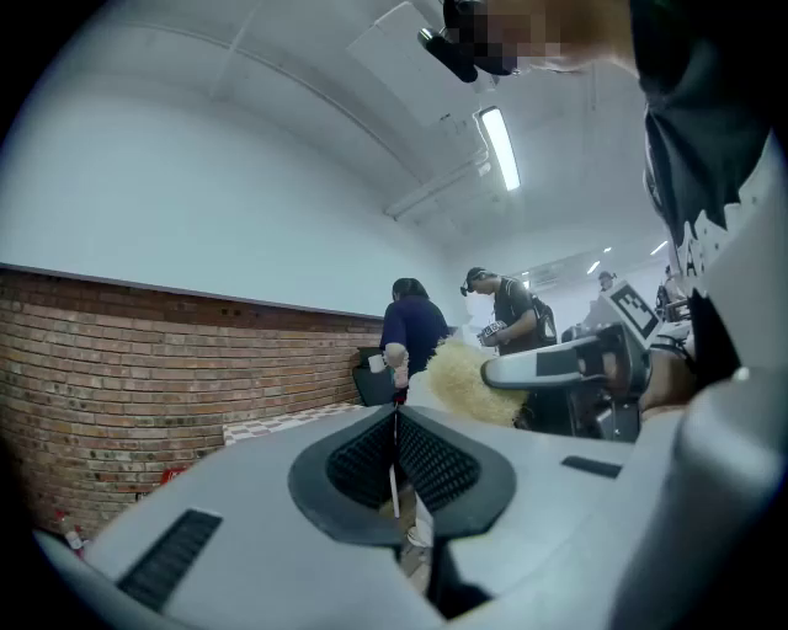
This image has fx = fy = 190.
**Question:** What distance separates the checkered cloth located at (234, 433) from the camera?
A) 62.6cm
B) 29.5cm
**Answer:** A

